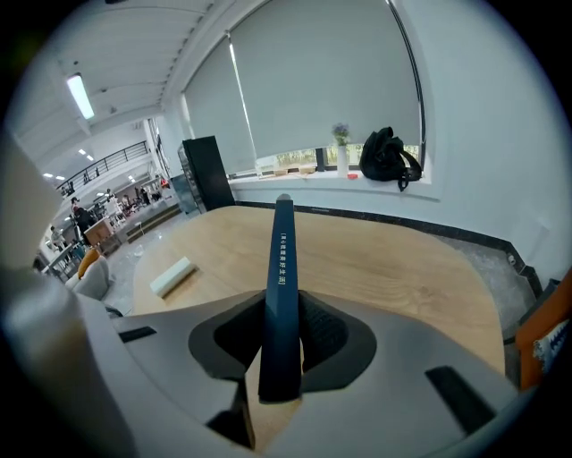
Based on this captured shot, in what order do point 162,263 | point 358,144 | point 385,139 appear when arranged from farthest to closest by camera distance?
point 358,144 > point 385,139 > point 162,263

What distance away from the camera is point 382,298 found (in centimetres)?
14.7

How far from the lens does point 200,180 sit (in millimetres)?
1326

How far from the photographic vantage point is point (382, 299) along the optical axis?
14.6 centimetres

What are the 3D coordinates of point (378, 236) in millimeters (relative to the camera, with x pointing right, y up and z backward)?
(195, -20, -251)

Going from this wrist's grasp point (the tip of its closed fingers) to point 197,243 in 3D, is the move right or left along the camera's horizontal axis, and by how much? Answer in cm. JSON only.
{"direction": "left", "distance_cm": 26.2}

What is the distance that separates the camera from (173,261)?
1.021ft

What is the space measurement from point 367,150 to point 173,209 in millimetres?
3808

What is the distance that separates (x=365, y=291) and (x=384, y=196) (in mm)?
972

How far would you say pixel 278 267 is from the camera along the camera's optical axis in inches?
4.06

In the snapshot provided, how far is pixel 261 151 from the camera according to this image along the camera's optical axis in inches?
59.70

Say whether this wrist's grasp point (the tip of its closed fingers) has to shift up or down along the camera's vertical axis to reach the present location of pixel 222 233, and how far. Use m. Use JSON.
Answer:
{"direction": "up", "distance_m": 0.032}

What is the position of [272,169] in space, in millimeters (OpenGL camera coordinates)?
(-174, 741, -1657)

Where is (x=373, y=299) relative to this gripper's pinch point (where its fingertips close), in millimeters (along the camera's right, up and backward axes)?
(124, -44, -44)

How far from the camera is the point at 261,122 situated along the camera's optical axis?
1296 millimetres

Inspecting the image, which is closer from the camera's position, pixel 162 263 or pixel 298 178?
pixel 162 263

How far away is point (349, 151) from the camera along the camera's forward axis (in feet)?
3.450

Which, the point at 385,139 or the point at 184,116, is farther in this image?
the point at 184,116

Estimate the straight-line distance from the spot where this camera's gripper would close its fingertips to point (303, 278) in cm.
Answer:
10.9

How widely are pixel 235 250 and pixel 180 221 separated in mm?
2648

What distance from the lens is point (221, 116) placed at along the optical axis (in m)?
1.543

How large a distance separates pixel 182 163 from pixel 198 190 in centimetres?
43.5

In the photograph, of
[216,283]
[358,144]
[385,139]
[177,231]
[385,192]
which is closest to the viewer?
[216,283]

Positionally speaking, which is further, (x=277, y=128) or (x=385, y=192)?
(x=277, y=128)

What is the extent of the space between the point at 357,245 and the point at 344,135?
98.4 cm

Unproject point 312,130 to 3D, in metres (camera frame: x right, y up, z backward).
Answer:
(0.245, 0.888, -1.072)

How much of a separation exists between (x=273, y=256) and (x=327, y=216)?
0.945 feet
